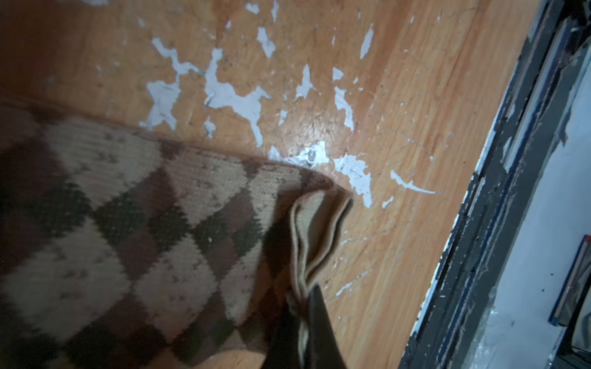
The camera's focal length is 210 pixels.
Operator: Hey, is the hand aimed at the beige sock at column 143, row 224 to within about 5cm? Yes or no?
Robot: No
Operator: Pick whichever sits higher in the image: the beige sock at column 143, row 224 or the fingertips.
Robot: The beige sock at column 143, row 224
